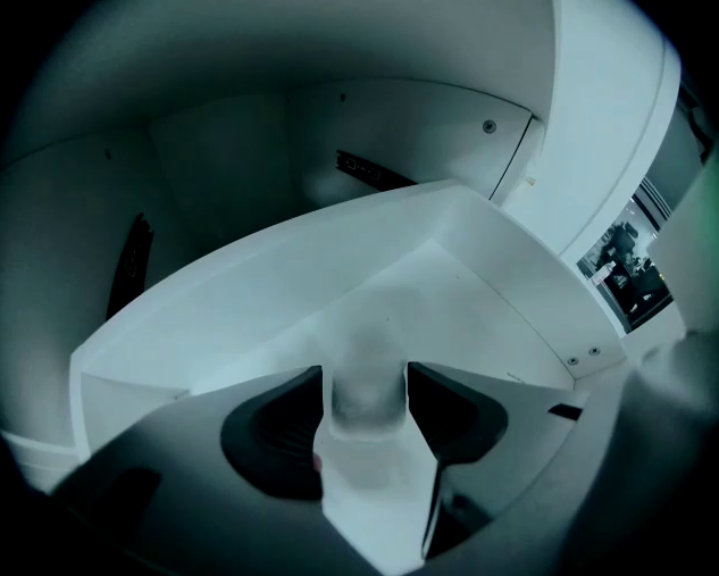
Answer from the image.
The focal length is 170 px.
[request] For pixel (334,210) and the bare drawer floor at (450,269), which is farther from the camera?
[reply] the bare drawer floor at (450,269)
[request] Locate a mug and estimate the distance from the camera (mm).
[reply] I can't see the mug here.
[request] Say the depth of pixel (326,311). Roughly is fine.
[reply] ~152 millimetres
